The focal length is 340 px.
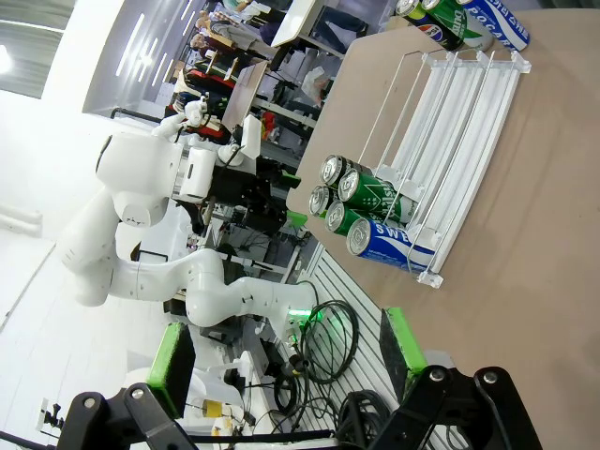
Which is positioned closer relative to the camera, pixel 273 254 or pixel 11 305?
pixel 11 305

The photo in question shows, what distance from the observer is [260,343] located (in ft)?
4.130

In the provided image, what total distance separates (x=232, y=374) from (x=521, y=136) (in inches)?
48.22

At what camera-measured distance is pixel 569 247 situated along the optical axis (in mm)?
307

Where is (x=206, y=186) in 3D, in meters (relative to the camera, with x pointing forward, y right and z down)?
(0.458, -0.131, -0.068)

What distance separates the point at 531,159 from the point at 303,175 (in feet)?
2.418

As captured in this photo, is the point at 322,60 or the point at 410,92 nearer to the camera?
the point at 410,92

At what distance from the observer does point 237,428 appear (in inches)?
44.86

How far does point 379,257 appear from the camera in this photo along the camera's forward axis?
452 millimetres

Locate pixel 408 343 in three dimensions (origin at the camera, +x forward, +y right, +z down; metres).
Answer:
(0.121, 0.041, 0.041)

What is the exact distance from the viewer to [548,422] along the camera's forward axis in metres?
0.265

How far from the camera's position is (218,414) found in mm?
1275

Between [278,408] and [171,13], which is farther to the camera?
[171,13]

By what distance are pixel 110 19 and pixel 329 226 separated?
15.522 feet

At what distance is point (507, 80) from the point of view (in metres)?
0.419

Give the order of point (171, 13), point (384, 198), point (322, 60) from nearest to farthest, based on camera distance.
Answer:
1. point (384, 198)
2. point (322, 60)
3. point (171, 13)

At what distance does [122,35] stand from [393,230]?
16.341 ft

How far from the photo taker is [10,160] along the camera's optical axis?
3034 mm

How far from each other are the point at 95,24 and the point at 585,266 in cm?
508.1

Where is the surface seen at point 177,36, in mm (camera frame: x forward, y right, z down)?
(4416, -1912, -3079)

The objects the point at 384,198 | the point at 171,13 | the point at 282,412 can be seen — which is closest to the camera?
the point at 384,198

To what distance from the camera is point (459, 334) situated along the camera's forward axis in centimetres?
42.4

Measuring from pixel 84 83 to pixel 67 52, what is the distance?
57.3 centimetres
